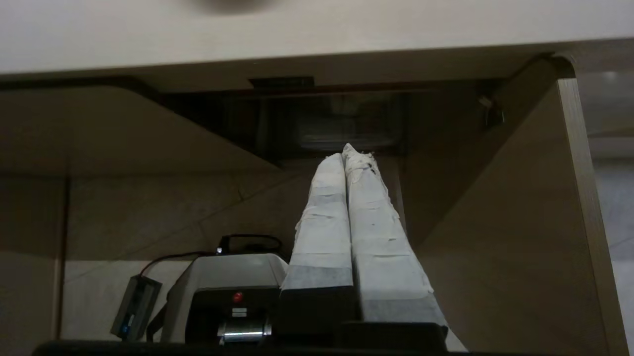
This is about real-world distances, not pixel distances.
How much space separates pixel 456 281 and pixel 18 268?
1360 millimetres

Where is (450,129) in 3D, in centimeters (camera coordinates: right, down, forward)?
(22.6, -8.8, 55.2)

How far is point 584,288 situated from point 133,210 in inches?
53.07

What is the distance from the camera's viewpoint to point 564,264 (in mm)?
299

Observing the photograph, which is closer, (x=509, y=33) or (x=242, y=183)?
(x=509, y=33)

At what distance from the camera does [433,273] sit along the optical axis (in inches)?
31.89

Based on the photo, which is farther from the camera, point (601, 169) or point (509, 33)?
point (601, 169)

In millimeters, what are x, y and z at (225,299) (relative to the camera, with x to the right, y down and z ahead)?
(-283, 357, 956)

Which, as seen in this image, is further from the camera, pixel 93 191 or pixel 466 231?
pixel 93 191

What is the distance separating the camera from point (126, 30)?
0.865ft

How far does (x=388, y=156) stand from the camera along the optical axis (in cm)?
108.1

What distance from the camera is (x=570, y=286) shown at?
293mm

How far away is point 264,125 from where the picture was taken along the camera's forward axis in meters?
0.978

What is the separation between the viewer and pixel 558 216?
298 millimetres

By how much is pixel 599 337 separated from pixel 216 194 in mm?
1134

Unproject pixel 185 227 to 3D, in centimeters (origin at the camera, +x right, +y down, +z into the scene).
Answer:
(-50.9, 17.9, 121.8)

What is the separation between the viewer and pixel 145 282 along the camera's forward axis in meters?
1.191

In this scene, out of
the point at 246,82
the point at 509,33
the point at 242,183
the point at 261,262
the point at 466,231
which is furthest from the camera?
the point at 242,183

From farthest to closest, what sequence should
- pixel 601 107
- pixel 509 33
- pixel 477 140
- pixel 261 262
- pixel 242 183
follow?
pixel 242 183
pixel 261 262
pixel 601 107
pixel 477 140
pixel 509 33

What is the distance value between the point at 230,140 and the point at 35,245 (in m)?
1.046

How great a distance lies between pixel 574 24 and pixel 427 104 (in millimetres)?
435

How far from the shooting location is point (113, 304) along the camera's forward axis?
1.234 metres

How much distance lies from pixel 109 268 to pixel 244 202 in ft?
1.962
